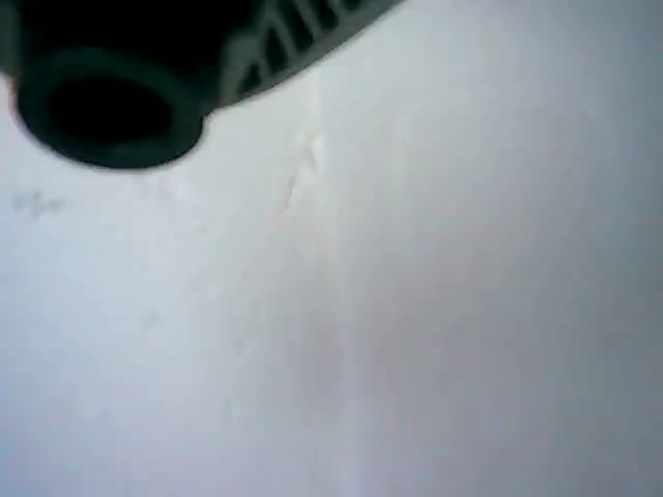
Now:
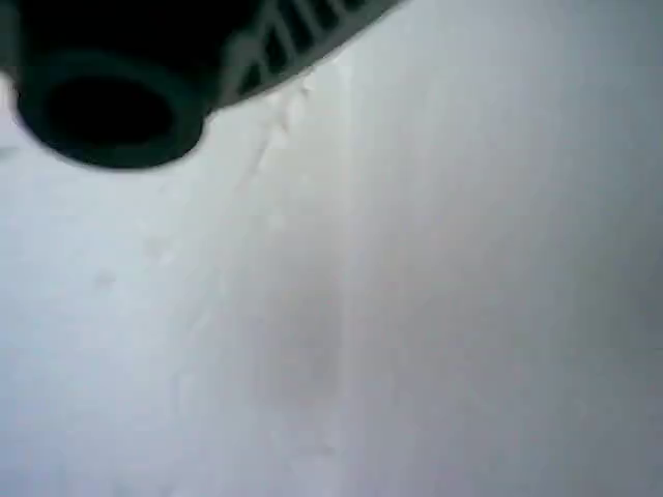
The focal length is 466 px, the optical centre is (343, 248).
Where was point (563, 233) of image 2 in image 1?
[527, 209]
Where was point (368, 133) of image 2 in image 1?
[338, 127]
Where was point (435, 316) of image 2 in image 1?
[413, 295]
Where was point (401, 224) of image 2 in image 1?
[375, 211]
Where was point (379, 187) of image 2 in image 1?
[353, 178]
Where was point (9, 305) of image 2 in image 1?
[13, 312]
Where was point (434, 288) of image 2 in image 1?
[411, 269]
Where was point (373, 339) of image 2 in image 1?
[357, 320]
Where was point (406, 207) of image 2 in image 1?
[379, 195]
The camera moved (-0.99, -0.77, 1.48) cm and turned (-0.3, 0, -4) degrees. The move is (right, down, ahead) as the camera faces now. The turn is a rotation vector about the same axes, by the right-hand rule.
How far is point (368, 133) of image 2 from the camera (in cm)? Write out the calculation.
Same point in image 1: (338, 127)
Lens distortion: small
With the camera's turn undone = (338, 127) rotated by (0.3, 0, 4) degrees = (347, 124)
Disparity in x = 347 - 368 = -21 px
Pixels from centre = 347 - 343 = 4 px
Depth = (focal length × move right - pixels from centre × move ahead) / disparity = (466 × (-0.99) - 4 × 1.48) / (-21) = (-461.34 - 5.92) / (-21) = -467.26 / (-21) = 22.3 cm
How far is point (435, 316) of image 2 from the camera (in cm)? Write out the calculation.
Same point in image 1: (413, 295)
Lens distortion: small
With the camera's turn undone = (413, 295) rotated by (0.3, 0, 4) degrees = (410, 297)
Disparity in x = 410 - 435 = -25 px
Pixels from centre = 410 - 343 = 67 px
Depth = (focal length × move right - pixels from centre × move ahead) / disparity = (466 × (-0.99) - 67 × 1.48) / (-25) = (-461.34 - 99.16) / (-25) = -560.5 / (-25) = 22.4 cm
